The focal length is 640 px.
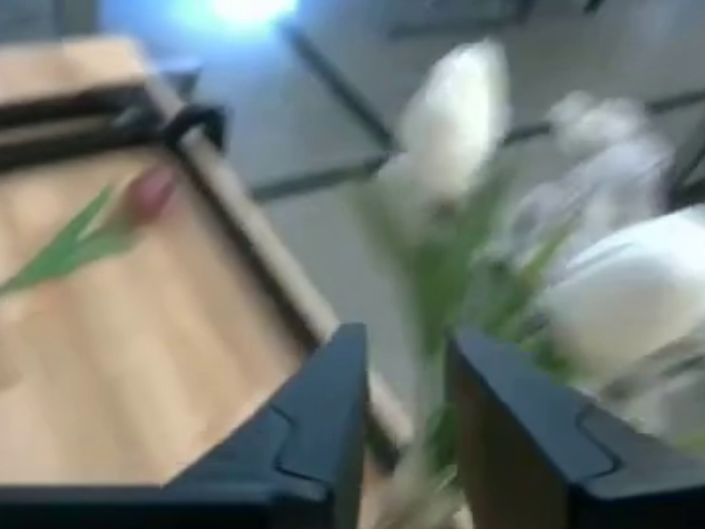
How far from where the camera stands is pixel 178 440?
427 millimetres

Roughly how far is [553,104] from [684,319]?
2.569m

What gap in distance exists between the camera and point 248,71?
2.175 m

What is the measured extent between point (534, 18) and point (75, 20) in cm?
219.0

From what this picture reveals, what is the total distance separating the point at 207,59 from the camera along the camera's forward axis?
7.079ft

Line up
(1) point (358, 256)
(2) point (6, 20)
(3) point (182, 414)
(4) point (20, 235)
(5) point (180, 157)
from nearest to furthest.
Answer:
(3) point (182, 414) → (4) point (20, 235) → (5) point (180, 157) → (1) point (358, 256) → (2) point (6, 20)

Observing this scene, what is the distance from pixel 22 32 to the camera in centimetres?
192.0

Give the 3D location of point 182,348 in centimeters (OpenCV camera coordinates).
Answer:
(-12.5, 6.2, 47.1)

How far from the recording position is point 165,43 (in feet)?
7.059

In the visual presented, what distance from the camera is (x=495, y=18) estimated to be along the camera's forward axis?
287.3 cm

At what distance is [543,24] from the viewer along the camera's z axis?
301.1 centimetres

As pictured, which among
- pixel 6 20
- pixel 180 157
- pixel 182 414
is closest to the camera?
pixel 182 414

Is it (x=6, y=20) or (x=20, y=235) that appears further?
(x=6, y=20)

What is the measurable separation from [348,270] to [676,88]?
2.152 m

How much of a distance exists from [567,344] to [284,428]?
0.428 ft

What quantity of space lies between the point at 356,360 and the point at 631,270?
0.348 ft

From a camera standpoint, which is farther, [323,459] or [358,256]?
[358,256]

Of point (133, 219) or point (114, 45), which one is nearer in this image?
point (133, 219)

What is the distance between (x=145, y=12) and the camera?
7.373 feet

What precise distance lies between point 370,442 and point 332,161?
1595mm

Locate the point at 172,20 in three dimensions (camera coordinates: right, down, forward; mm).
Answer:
(-645, -878, 2263)

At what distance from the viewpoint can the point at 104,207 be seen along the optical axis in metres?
0.538

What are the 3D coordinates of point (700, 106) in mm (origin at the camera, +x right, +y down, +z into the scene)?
(1604, -730, 2876)
